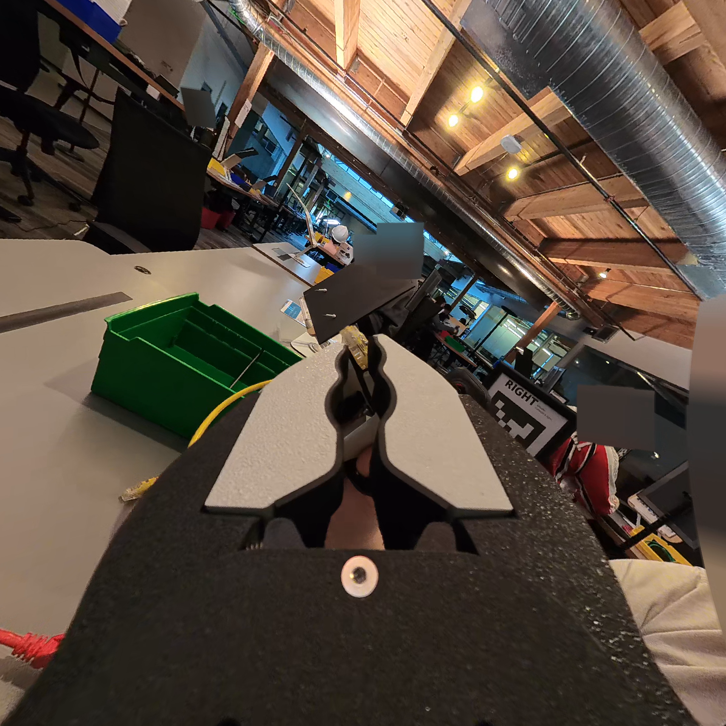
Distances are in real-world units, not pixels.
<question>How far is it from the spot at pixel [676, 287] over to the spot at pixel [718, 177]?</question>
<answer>308 cm.</answer>
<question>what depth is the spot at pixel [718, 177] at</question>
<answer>202 cm.</answer>
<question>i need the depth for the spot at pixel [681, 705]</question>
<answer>4 cm.</answer>
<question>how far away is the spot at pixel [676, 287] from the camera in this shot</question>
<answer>430 cm.</answer>
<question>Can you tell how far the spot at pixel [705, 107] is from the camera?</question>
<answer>228 cm.</answer>
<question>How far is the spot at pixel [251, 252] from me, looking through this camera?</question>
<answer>170 cm.</answer>
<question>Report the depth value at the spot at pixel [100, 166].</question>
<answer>355 cm.</answer>
